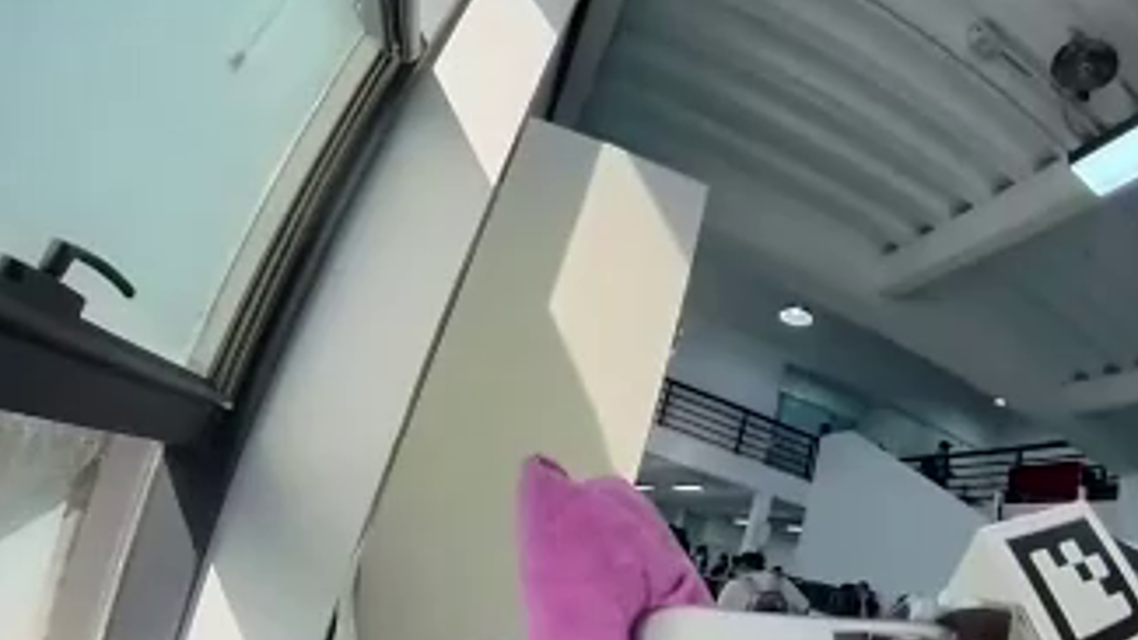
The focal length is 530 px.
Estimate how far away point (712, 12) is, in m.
1.24
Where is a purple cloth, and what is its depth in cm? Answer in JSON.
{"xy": [597, 557], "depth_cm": 18.1}
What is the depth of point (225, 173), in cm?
65.1
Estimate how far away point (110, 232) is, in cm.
48.4
